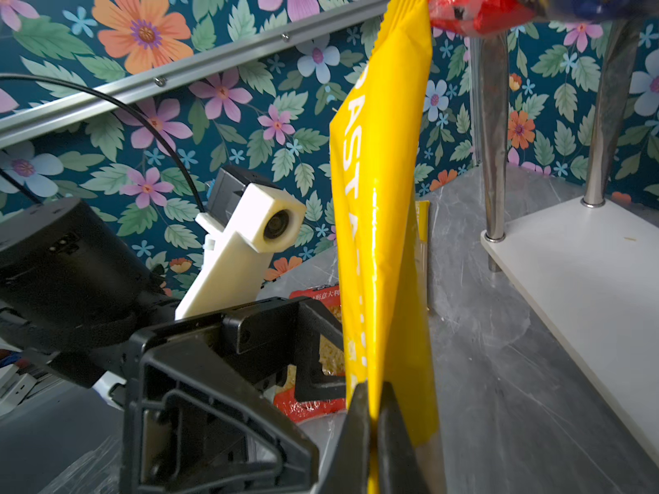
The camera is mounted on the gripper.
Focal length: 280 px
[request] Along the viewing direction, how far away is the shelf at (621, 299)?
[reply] The shelf at (621, 299) sits about 10.4in away.
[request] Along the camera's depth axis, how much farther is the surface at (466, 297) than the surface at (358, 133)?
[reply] About 12.6in further away.
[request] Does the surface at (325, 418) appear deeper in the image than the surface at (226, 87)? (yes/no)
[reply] No.
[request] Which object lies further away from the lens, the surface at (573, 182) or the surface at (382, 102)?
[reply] The surface at (573, 182) sits farther back.
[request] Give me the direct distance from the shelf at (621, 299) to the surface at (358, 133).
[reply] Approximately 14.5in.
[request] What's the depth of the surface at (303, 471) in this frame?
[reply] Depth: 4.1in.
